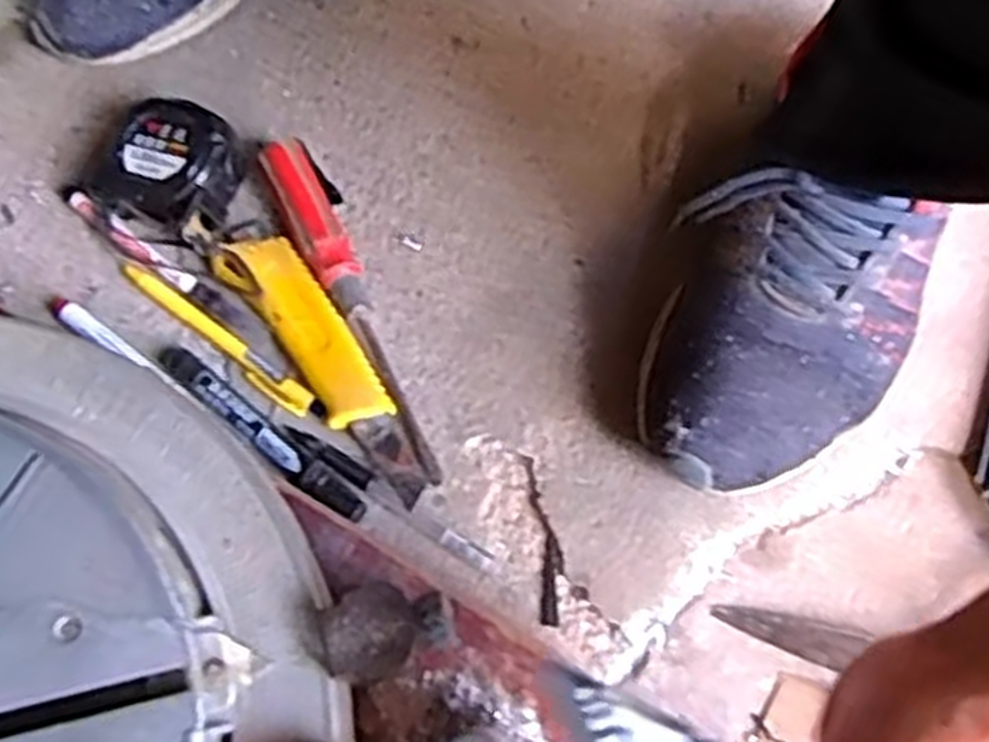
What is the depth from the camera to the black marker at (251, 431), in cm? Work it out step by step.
Opposite edges: (160, 351), (362, 517)
Actual size parallel to the image plane ≈ 12.9 cm
Size in pixels = √((362 - 160)² + (517 - 351)²) = 261 px
Focal length ≈ 1070 px
Depth = focal length · actual size / size in pixels = 1070 · 12.9 / 261 = 52.9 cm
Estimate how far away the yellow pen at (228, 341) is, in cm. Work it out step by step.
Opposite edges: (120, 265), (309, 409)
Actual size parallel to the image plane ≈ 12.2 cm
Size in pixels = √((309 - 120)² + (409 - 265)²) = 238 px
Depth = focal length · actual size / size in pixels = 1070 · 12.2 / 238 = 54.8 cm
